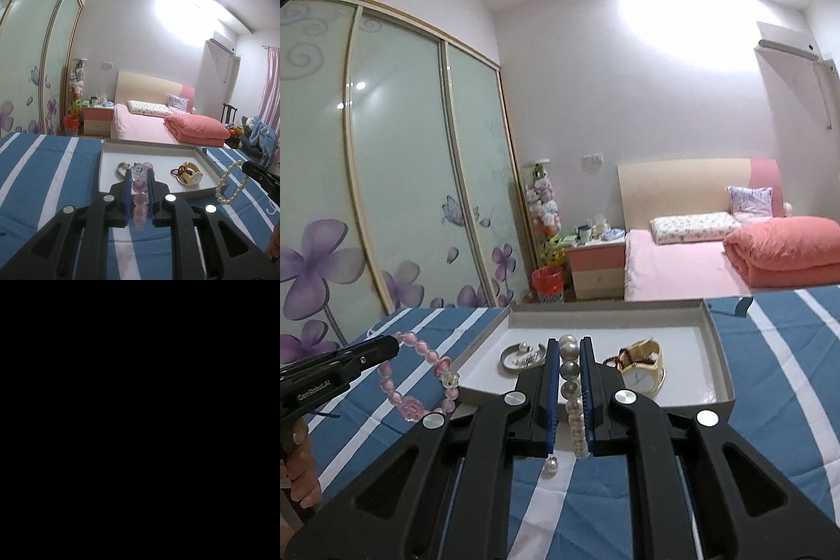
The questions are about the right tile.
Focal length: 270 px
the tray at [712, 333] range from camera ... 29.4 cm
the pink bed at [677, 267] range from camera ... 133.6 cm
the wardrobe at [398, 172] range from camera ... 105.5 cm
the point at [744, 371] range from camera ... 24.3 cm
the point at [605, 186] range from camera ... 214.6 cm
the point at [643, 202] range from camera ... 204.6 cm
